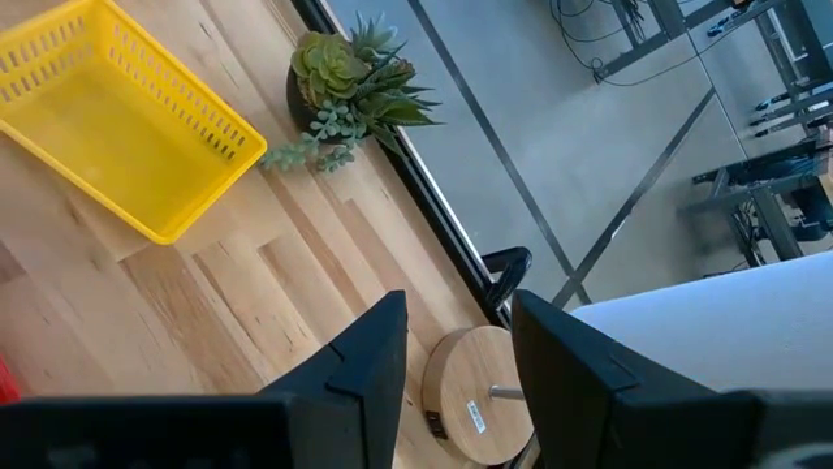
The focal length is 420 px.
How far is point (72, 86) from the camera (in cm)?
31.8
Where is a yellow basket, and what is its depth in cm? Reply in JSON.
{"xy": [108, 110], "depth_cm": 33.0}
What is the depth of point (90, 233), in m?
0.305
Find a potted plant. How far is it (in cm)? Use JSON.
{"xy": [352, 95], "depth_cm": 38.1}
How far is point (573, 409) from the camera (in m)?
0.072
